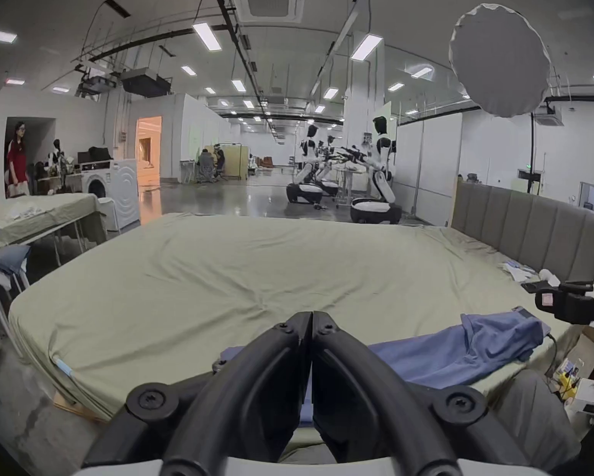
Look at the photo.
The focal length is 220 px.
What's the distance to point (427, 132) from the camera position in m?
about 2.92 m

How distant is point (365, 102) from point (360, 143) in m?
about 1.31 m

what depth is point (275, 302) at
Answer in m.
about 0.51 m

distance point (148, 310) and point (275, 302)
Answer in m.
about 0.31 m

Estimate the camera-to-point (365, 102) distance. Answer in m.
about 5.42 m

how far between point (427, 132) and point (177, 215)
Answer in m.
about 3.75 m

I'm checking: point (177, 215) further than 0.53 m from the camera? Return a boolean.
true

